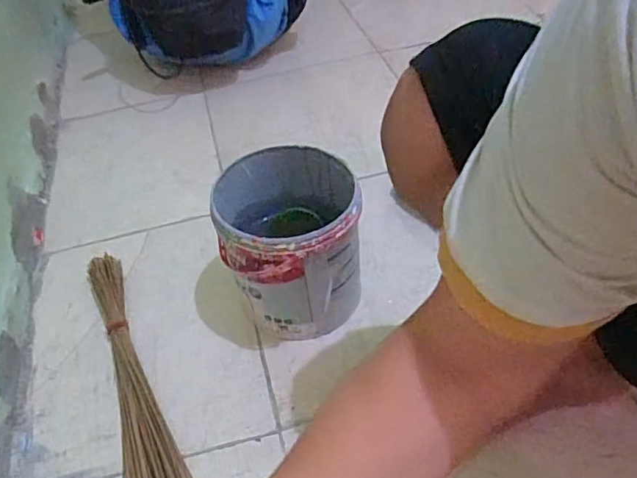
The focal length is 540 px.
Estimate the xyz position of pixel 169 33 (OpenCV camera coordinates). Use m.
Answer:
(-0.300, -0.413, 1.078)

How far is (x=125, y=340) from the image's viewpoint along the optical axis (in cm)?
72.4

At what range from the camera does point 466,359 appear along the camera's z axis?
334 millimetres

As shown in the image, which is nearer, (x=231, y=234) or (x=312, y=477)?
(x=312, y=477)

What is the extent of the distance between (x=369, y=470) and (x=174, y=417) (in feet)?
1.262

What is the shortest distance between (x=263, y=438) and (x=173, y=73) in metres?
0.831

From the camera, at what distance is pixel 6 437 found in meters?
0.632

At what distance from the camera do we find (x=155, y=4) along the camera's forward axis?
3.339 feet

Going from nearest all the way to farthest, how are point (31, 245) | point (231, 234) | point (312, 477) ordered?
point (312, 477), point (231, 234), point (31, 245)

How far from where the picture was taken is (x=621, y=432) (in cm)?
61.1

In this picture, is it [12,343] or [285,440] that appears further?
[12,343]

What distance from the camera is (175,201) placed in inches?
37.16

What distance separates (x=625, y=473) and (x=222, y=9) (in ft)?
3.305

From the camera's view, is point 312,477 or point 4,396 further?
point 4,396

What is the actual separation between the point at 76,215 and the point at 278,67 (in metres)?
0.576

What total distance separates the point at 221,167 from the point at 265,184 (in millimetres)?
310

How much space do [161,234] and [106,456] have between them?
360 mm

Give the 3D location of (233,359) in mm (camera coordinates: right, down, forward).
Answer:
(-112, 159, 710)

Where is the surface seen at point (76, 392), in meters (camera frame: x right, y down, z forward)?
(-0.312, 0.198, 0.686)

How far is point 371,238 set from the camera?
836mm

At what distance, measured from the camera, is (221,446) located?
628mm

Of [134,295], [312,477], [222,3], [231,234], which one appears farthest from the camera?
[222,3]

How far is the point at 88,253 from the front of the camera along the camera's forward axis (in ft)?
2.798
